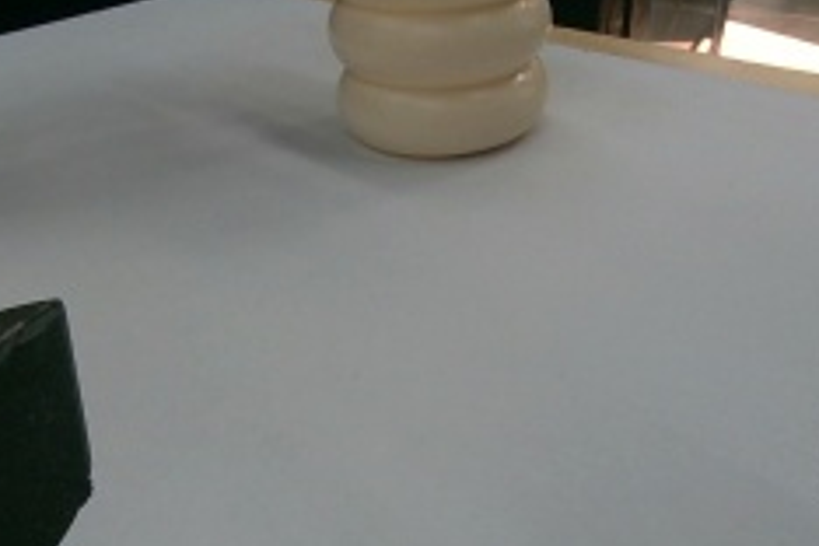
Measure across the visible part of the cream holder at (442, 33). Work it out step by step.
Physical size: about 9.5 cm
Edge pixels: (330, 38), (544, 38)
Apparent size = 544 - 330 = 214 px
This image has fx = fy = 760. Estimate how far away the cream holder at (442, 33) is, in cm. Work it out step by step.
Distance from the camera = focal length * physical size / apparent size = 760 * 9.5 / 214 = 33.7 cm
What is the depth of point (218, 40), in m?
0.546
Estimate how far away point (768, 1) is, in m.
3.080
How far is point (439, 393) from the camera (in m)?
0.222
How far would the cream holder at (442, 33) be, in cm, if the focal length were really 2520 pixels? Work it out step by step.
Distance from the camera = focal length * physical size / apparent size = 2520 * 9.5 / 214 = 111.9 cm
